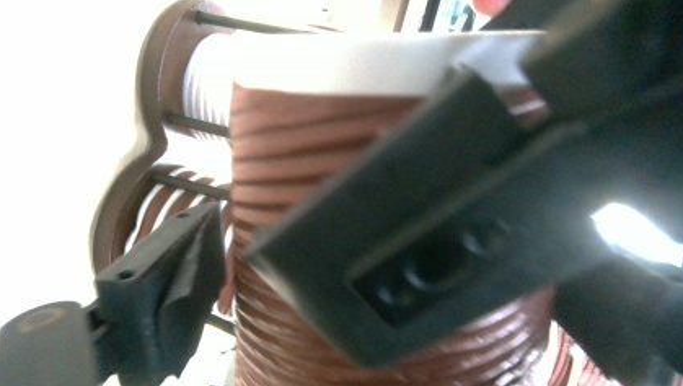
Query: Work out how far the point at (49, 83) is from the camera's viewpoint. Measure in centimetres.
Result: around 14.8 centimetres
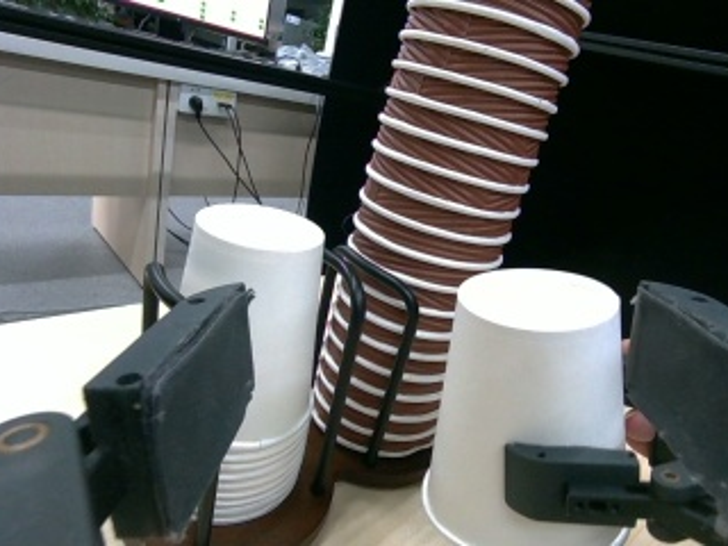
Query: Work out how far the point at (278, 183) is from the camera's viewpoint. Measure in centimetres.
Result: around 181.9 centimetres
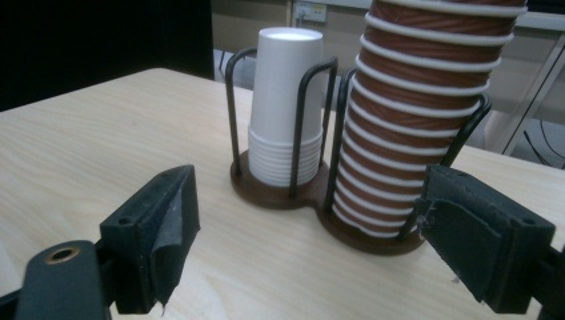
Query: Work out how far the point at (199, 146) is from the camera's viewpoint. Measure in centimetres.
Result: around 37.2 centimetres
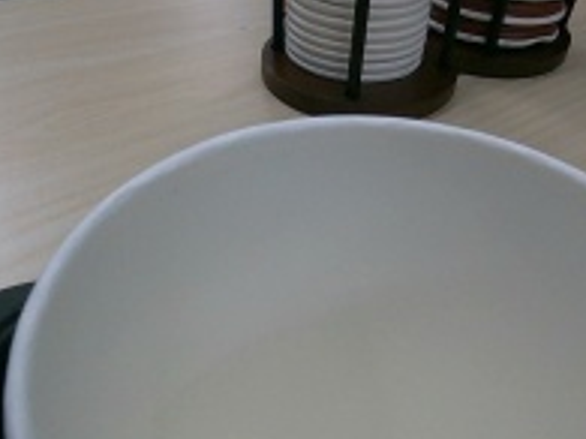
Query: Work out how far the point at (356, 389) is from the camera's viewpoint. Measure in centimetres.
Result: around 13.3 centimetres
